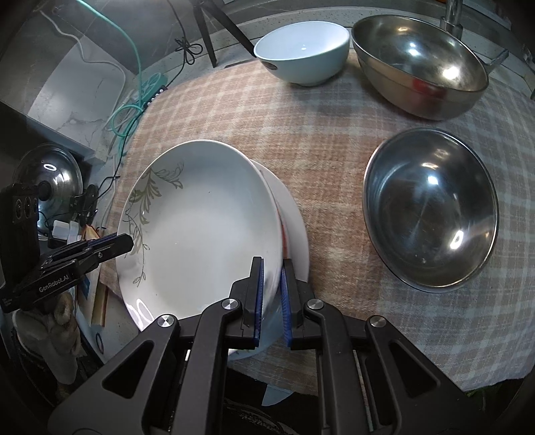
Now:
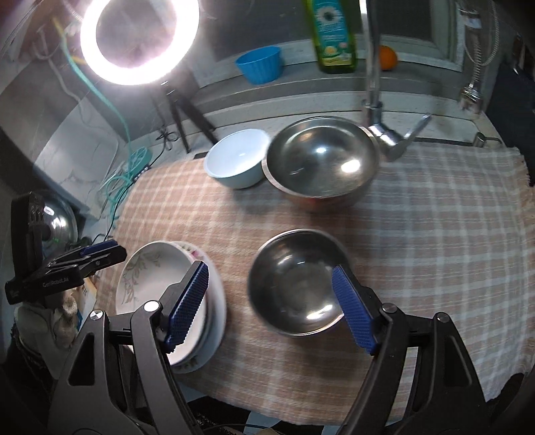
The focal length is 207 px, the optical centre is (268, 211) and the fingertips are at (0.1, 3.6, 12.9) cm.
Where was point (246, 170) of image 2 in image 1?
[321, 54]
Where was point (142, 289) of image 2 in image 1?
[156, 231]
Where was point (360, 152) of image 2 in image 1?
[458, 60]
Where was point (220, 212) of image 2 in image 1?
[276, 115]
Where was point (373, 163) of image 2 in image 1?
[481, 73]
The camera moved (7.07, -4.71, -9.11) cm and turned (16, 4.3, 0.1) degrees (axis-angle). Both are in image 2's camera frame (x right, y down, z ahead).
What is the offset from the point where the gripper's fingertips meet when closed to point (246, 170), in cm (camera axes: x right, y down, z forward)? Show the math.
In image 1: (321, 54)
Lens distortion: too large to triangulate
Estimated depth ≈ 27.3 cm
Right of the camera = (x − centre x) × depth / focal length = (246 − 268) × 27.3 / 207 = -2.9 cm
Down from the camera = (y − centre y) × depth / focal length = (170 − 211) × 27.3 / 207 = -5.4 cm
From the fingertips = (right, down, depth) − fingertips = (-2.9, -5.4, 27.3) − (0.1, 3.6, 12.9) = (-3.0, -9.0, 14.4) cm
Would the fingertips close on that exact spot? no
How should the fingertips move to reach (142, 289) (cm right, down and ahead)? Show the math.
In image 1: (156, 231)
Lens distortion: too large to triangulate
Estimated depth ≈ 27.0 cm
Right of the camera ≈ -20.2 cm
Down from the camera ≈ 12.6 cm
From the fingertips = (right, down, depth) − fingertips = (-20.2, 12.6, 27.0) − (0.1, 3.6, 12.9) = (-20.3, 9.0, 14.1) cm
Would the fingertips close on that exact spot? no
